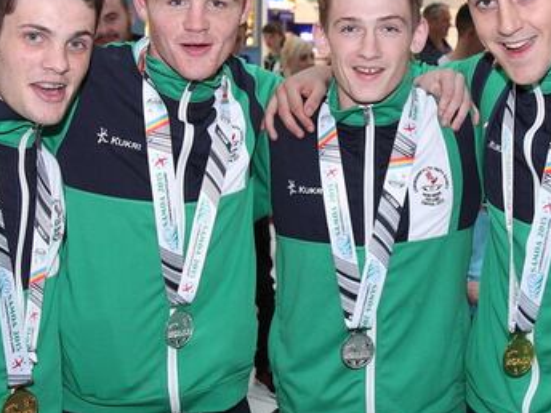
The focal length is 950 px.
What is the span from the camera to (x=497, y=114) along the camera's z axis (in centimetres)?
233

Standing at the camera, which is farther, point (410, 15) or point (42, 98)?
point (410, 15)

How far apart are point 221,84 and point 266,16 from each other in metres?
14.1

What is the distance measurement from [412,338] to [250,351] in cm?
41

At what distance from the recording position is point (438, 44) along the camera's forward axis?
6.88m

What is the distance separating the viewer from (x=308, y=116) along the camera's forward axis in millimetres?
2395

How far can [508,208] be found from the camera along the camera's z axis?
222 cm

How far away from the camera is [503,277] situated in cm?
225

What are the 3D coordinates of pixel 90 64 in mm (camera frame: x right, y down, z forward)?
(-459, -355, 2446)

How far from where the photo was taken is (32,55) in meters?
2.04

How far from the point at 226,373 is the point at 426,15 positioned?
4.80m

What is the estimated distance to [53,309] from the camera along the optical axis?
2140 mm

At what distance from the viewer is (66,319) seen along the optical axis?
230cm

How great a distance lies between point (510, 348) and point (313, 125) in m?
0.74

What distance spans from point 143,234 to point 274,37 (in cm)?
1073

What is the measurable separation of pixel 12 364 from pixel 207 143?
719 mm

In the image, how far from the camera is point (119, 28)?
4.62 metres

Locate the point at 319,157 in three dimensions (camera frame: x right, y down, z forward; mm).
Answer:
(113, -123, 2393)

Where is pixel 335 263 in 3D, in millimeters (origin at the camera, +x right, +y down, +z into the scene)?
(149, 141, 2337)

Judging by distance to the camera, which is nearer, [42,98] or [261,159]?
[42,98]
